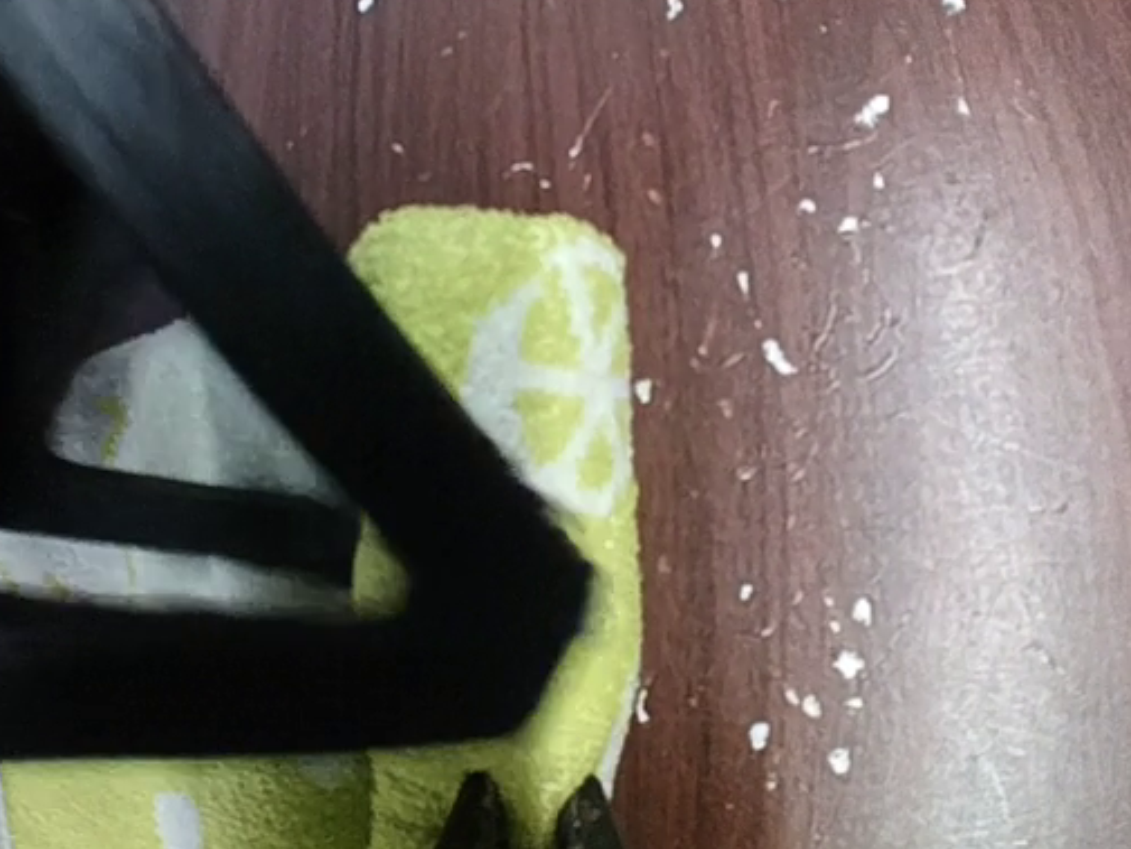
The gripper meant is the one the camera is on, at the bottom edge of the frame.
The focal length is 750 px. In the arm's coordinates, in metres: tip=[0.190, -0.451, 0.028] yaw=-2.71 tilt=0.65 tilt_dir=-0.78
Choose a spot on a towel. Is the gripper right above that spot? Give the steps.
Towel: pixel (187, 845)
Spot straight below the gripper: (558, 776)
Gap right in the image ~ -0.063 m
Gap up in the image ~ -0.019 m
Image right, in the arm's axes = (cos(yaw), sin(yaw)) = (cos(-2.71), sin(-2.71)) = (-0.908, -0.418)
Image up, in the arm's axes = (-sin(yaw), cos(yaw)) = (0.418, -0.908)
Move = gap right * image right + gap up * image up = -0.063 * (-0.908, -0.418) + (-0.019) * (0.418, -0.908) = (0.049, 0.044) m
New position = tip + move = (0.190, -0.451) + (0.049, 0.044) = (0.239, -0.407) m
Length of the move = sqrt(0.049**2 + 0.044**2) = 0.066 m
Lined up (within 0.02 m)? 0.066 >= 0.02, so no
